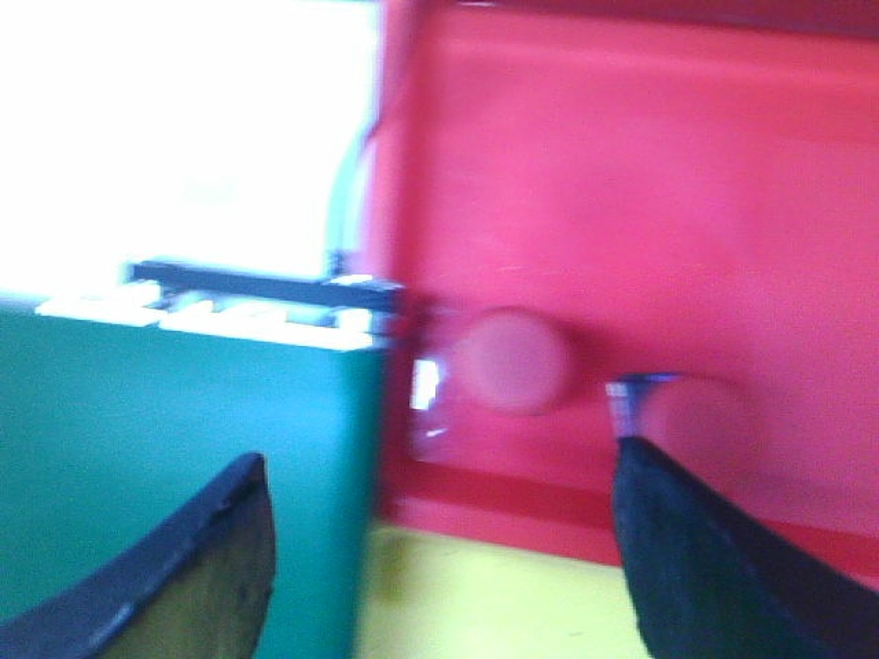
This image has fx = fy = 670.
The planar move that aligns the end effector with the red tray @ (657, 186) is 9.6 cm right and 2.0 cm up.
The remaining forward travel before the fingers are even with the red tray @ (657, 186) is 19.8 cm.
